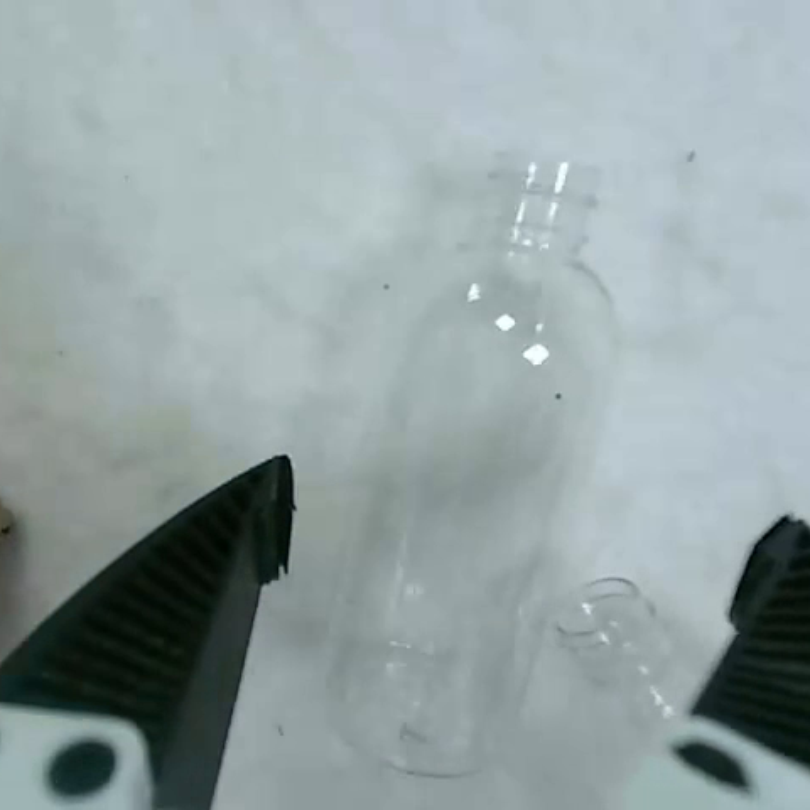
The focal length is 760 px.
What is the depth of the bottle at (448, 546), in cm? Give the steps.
True size ≈ 14.4 cm
Opposite edges: (391, 765), (551, 162)
Size in the image = √((551 − 391)² + (765 − 162)²) = 624 px
Distance = focal length × true size / size in the image = 760 × 14.4 / 624 = 17.5 cm
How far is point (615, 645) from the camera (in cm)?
17.2
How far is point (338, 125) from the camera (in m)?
0.161
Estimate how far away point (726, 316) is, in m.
0.156
